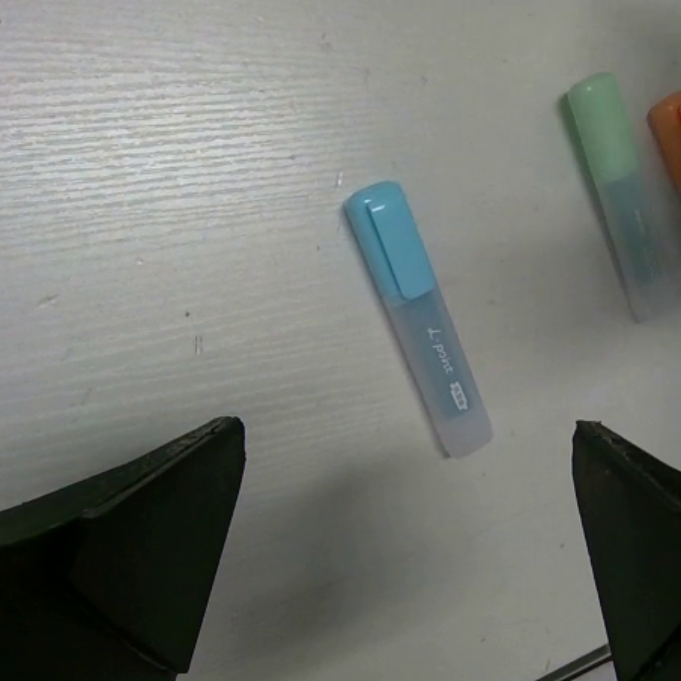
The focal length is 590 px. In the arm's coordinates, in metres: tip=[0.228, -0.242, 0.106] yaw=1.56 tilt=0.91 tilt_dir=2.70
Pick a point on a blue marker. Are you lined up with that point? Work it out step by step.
Blue marker: at (382, 221)
Spot straight below the gripper: (302, 391)
Offset right in the image ≈ 0.026 m
Offset up in the image ≈ 0.064 m
Image right, in the arm's axes = (cos(yaw), sin(yaw)) = (cos(1.56), sin(1.56)) = (0.011, 1.000)
Image up, in the arm's axes = (-sin(yaw), cos(yaw)) = (-1.000, 0.011)
Move = offset right * image right + offset up * image up = 0.026 * (0.011, 1.000) + 0.064 * (-1.000, 0.011) = (-0.064, 0.027) m
Target = tip + move = (0.228, -0.242) + (-0.064, 0.027) = (0.164, -0.215) m
Length of the move = sqrt((-0.064)^2 + 0.027^2) = 0.069 m
Lined up (within 0.02 m)? 0.069 >= 0.02, so no
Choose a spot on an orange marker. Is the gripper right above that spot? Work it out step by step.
Orange marker: at (680, 121)
Spot straight below the gripper: (302, 391)
Offset right in the image ≈ 0.180 m
Offset up in the image ≈ 0.123 m
Image right, in the arm's axes = (cos(yaw), sin(yaw)) = (cos(1.56), sin(1.56)) = (0.011, 1.000)
Image up, in the arm's axes = (-sin(yaw), cos(yaw)) = (-1.000, 0.011)
Move = offset right * image right + offset up * image up = 0.180 * (0.011, 1.000) + 0.123 * (-1.000, 0.011) = (-0.121, 0.181) m
Target = tip + move = (0.228, -0.242) + (-0.121, 0.181) = (0.107, -0.061) m
Length of the move = sqrt((-0.121)^2 + 0.181^2) = 0.218 m
Lined up (within 0.02 m)? 0.218 >= 0.02, so no
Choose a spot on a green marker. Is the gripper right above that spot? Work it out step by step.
Green marker: at (596, 101)
Spot straight below the gripper: (302, 391)
Offset right in the image ≈ 0.126 m
Offset up in the image ≈ 0.123 m
Image right, in the arm's axes = (cos(yaw), sin(yaw)) = (cos(1.56), sin(1.56)) = (0.011, 1.000)
Image up, in the arm's axes = (-sin(yaw), cos(yaw)) = (-1.000, 0.011)
Move = offset right * image right + offset up * image up = 0.126 * (0.011, 1.000) + 0.123 * (-1.000, 0.011) = (-0.122, 0.127) m
Target = tip + move = (0.228, -0.242) + (-0.122, 0.127) = (0.106, -0.115) m
Length of the move = sqrt((-0.122)^2 + 0.127^2) = 0.176 m
Lined up (within 0.02 m)? 0.176 >= 0.02, so no
